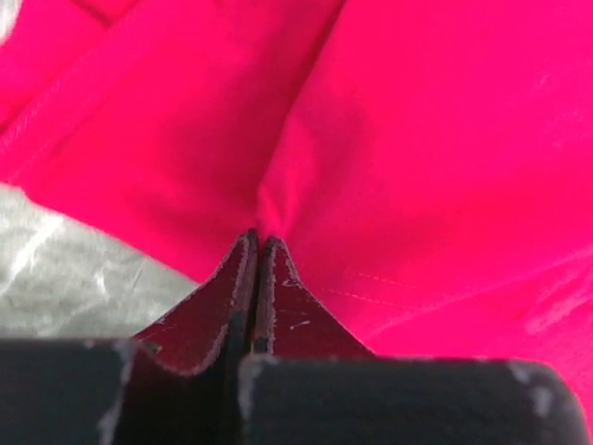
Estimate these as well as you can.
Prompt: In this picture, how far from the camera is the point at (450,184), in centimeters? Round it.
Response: 18 centimeters

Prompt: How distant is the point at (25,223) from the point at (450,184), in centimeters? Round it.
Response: 14 centimeters

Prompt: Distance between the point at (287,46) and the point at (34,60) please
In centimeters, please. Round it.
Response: 7 centimeters

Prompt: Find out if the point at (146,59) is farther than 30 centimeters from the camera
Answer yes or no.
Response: no

